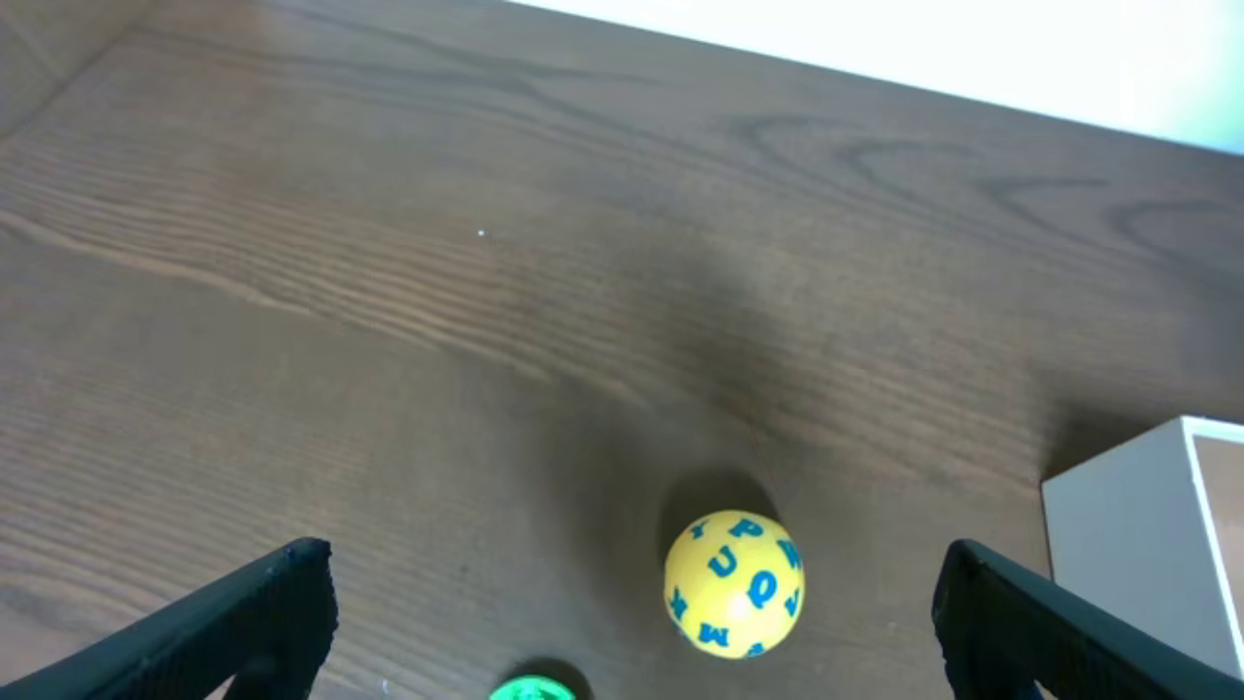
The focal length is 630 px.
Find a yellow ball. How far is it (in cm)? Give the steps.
Pixel: (731, 562)
Edges: (734, 512), (734, 658)
Apparent span = 658 - 512 = 146 px
Real span: about 6.2 cm
Distance = focal length * real span / apparent span = 630 * 6.2 / 146 = 26.8 cm
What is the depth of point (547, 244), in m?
0.43
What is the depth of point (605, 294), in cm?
41.5
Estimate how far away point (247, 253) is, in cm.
42.0
